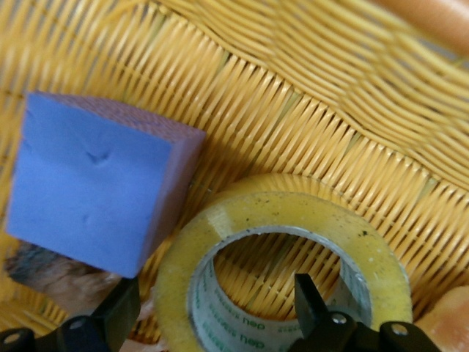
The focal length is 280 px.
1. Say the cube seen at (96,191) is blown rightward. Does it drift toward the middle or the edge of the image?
The middle.
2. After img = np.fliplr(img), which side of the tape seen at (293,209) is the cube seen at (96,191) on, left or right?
Right.
